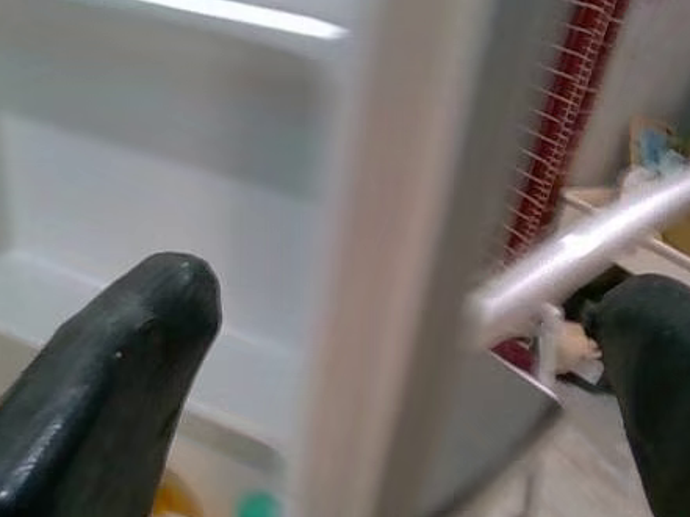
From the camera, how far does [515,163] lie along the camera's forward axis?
0.905ft

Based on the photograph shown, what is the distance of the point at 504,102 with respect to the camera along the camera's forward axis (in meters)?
0.254

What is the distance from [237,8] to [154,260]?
0.198 m

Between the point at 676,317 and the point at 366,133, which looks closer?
the point at 676,317

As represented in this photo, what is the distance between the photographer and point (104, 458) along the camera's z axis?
0.065 meters

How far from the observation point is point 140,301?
8.1 centimetres

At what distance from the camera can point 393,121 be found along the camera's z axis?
230 millimetres

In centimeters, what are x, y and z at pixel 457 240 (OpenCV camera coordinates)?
(5.0, -0.8, 27.8)

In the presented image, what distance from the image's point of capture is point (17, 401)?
0.204 ft

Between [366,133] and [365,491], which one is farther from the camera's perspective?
[365,491]

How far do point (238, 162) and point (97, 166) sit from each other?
107 mm

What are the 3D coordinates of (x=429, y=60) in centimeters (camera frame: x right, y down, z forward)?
(3.0, -6.9, 22.0)

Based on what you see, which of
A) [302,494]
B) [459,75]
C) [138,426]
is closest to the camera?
[138,426]

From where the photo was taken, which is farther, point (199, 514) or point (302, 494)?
point (199, 514)

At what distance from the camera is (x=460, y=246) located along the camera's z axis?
28.1cm

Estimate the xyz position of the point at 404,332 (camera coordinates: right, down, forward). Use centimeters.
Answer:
(2.7, 3.4, 28.8)

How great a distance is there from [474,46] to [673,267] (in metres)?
1.239

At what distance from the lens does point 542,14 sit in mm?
243

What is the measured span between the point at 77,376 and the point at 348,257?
7.66 inches

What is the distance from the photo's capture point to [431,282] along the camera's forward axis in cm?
28.1

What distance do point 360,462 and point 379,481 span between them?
0.093 ft

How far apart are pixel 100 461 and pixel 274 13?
0.758 ft

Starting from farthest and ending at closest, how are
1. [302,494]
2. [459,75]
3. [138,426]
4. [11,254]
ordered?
[11,254] > [302,494] > [459,75] > [138,426]
